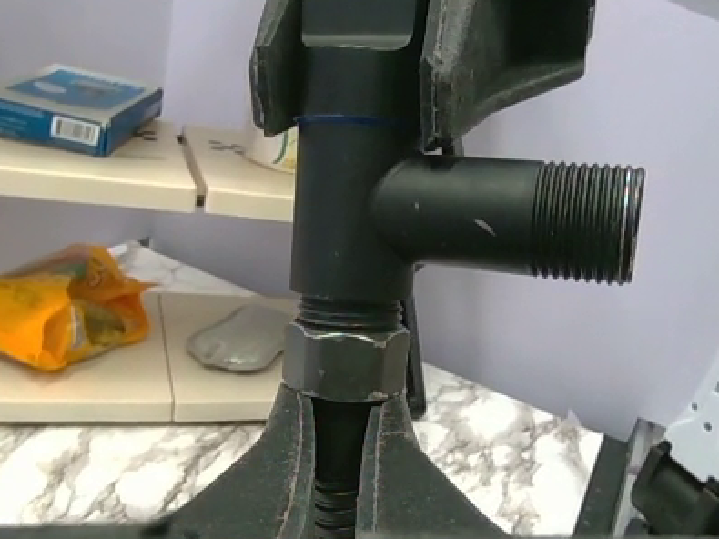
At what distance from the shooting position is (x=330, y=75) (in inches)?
4.93

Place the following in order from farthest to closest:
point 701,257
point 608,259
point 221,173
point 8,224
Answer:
1. point 8,224
2. point 701,257
3. point 221,173
4. point 608,259

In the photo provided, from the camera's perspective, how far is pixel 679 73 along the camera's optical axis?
0.754 m

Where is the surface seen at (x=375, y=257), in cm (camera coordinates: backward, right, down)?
(-12.7, 0.3, -0.2)

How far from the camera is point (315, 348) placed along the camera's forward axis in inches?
4.99

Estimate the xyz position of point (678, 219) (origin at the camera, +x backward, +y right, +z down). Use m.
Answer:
(-0.786, 0.355, -0.056)

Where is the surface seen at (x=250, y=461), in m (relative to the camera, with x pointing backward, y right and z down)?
(-0.100, -0.015, 0.027)

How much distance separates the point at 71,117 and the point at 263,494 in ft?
1.947

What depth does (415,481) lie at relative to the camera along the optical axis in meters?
0.095

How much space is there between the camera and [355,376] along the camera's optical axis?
126mm

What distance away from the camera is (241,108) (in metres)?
0.970

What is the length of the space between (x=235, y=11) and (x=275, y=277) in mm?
349

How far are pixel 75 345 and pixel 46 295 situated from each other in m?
0.051

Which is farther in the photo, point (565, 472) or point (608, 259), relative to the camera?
point (565, 472)

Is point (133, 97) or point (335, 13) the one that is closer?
point (335, 13)

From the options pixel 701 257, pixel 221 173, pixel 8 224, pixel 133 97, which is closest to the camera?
pixel 221 173

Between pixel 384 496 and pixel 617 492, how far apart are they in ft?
2.314

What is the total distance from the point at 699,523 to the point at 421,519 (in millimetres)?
488

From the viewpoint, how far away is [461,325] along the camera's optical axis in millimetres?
923

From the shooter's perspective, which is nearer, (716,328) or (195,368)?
(195,368)

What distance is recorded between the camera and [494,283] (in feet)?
2.931

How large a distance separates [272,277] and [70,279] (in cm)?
35.4

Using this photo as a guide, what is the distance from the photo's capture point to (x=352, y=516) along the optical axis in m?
0.083
